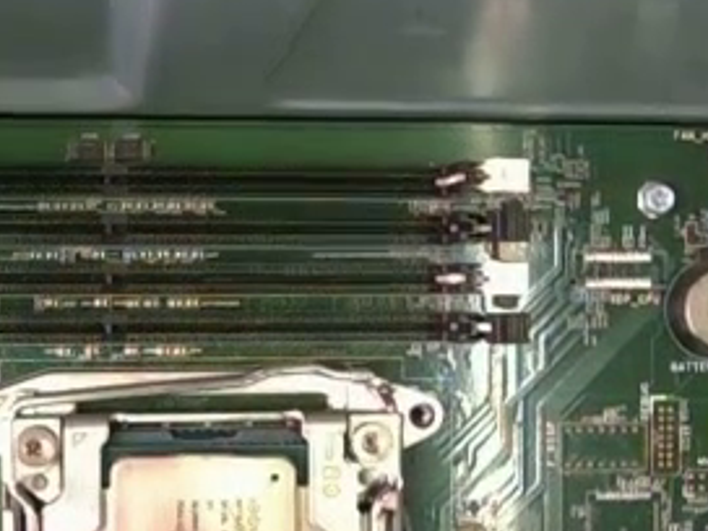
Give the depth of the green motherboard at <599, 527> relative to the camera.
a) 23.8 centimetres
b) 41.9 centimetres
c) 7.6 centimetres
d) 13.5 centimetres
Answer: a
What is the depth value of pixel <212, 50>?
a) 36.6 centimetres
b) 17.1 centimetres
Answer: b
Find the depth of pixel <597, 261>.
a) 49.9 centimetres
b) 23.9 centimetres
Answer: b
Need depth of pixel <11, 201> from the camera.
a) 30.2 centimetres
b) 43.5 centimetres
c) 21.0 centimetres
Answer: c
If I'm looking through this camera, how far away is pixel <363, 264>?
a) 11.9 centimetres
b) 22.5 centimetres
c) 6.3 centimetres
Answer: b
